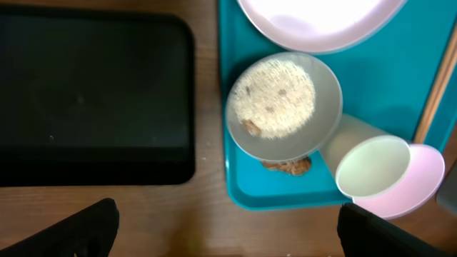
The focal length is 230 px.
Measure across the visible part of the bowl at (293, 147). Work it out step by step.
Physical span: about 12.2 cm
Edges: (242, 149), (326, 65)
Apparent span = sqrt((326 - 242)^2 + (149 - 65)^2) = 119 px
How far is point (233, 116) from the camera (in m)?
0.259
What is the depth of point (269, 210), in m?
0.343
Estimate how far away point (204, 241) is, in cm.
38.7
